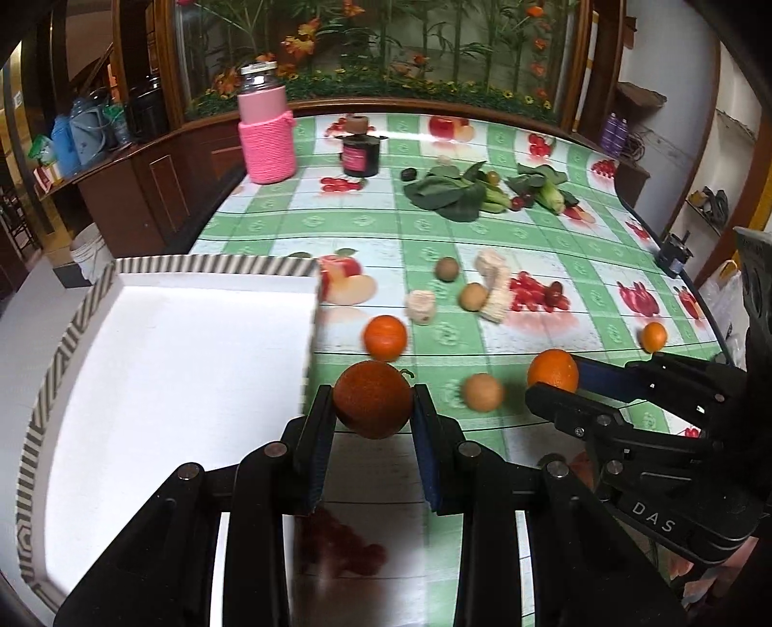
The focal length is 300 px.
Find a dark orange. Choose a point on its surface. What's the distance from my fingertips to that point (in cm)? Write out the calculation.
Where the fingertips would meet: at (371, 394), depth: about 13.1 cm
Dark orange: at (372, 399), depth: about 10.2 cm
Forward = object depth - fingertip depth = 10.2 - 13.1 = -2.9 cm
Right of the fingertips: about 0.0 cm
Down from the fingertips: about -0.6 cm
Total distance = sqrt(forward^2 + right^2 + down^2) = sqrt((-2.9)^2 + 0.0^2 + (-0.6)^2) = 3.0 cm
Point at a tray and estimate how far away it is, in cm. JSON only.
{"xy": [309, 337], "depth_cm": 18.4}
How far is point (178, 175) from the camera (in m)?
1.038
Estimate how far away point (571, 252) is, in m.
0.314
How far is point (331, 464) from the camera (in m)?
0.164
